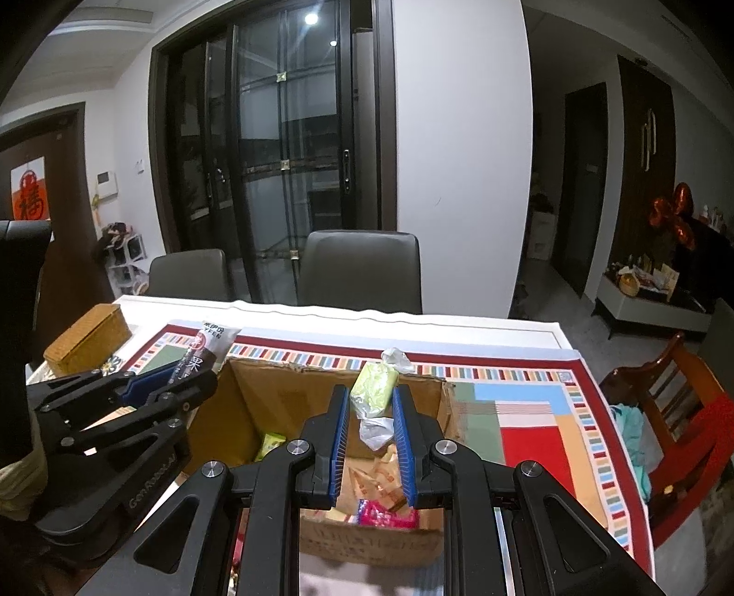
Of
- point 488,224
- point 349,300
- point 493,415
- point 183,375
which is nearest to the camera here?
point 183,375

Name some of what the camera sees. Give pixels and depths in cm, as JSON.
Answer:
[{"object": "pale green wrapped candy", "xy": [373, 391], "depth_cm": 12.2}, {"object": "bar", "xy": [208, 344], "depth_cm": 16.4}, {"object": "open cardboard box", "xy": [282, 391], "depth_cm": 28.5}]

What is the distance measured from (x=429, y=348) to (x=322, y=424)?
0.46 metres

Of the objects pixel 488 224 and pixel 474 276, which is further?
pixel 474 276

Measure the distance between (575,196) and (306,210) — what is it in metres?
2.73

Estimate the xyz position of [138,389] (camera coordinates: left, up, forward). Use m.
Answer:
(0.127, -0.048, 0.115)

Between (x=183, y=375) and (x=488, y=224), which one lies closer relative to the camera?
(x=183, y=375)

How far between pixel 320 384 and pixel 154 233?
6.758 feet

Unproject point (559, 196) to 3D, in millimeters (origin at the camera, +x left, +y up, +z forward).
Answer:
(-2197, 1204, 2590)

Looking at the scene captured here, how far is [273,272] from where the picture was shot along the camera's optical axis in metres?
1.70

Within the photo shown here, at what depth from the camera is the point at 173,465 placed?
0.08m

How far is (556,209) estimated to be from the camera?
8.807 ft

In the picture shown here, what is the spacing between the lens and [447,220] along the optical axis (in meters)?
1.22

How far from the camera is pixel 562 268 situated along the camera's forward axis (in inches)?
104.57

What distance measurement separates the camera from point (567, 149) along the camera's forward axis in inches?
89.27

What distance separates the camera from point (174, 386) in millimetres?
123

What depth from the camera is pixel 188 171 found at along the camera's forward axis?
5.361 ft

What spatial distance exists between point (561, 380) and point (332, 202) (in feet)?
4.26
